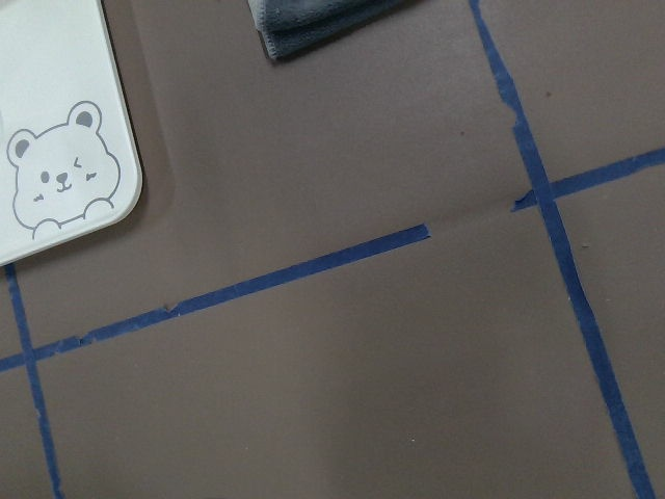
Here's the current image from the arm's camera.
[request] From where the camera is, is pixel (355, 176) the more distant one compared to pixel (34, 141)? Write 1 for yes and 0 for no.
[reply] 0
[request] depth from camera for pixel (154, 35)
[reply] around 365 mm
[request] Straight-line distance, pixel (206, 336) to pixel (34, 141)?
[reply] around 215 mm
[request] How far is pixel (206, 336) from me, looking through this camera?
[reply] around 342 mm
